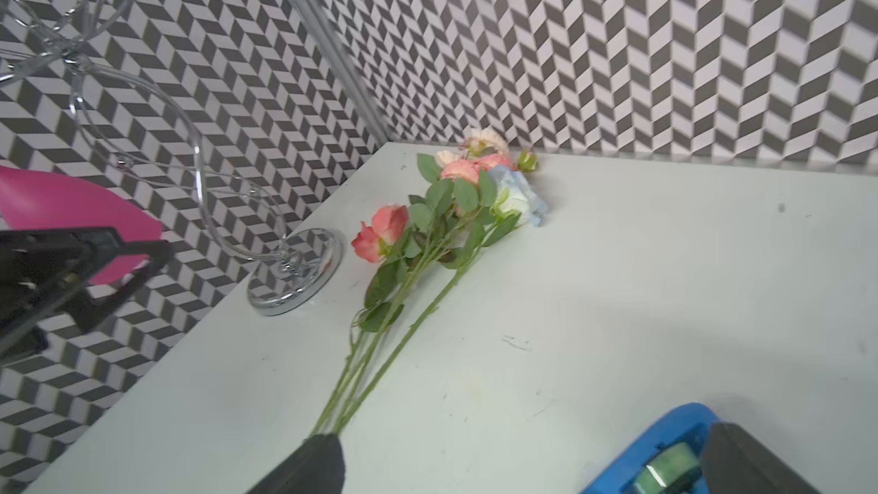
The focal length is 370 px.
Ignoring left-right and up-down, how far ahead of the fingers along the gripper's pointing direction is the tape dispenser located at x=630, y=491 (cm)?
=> 7.7 cm
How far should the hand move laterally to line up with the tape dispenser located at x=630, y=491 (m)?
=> right by 0.087 m
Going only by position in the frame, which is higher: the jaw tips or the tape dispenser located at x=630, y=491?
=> the jaw tips
